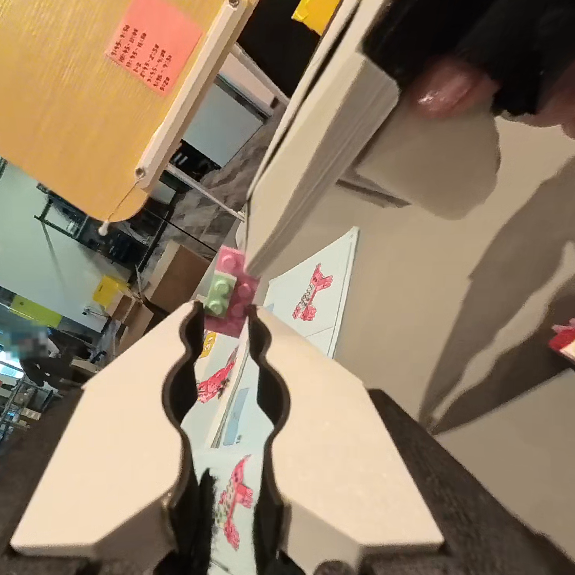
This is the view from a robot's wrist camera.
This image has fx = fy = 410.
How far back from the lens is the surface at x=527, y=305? 21.0 cm
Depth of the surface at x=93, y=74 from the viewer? 47.0 cm
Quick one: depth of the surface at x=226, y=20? 45.6 cm
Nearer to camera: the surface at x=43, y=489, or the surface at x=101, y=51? the surface at x=43, y=489
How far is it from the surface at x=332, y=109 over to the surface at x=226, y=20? 41.3 cm
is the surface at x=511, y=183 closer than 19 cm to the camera no
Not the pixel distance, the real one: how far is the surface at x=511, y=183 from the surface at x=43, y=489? 27.5 cm
